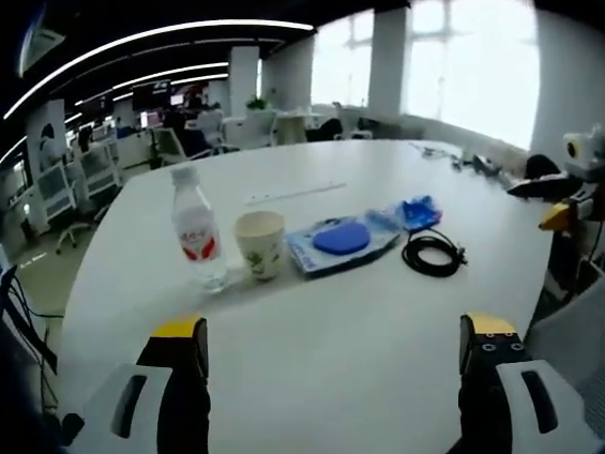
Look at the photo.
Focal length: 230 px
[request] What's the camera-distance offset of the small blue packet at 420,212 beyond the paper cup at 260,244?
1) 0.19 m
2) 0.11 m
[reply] 1
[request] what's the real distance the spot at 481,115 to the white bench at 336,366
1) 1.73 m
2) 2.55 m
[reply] 2
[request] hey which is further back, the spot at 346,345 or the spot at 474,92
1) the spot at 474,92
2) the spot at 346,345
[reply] 1
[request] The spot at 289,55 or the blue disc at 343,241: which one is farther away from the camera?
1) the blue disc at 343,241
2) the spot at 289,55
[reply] 2
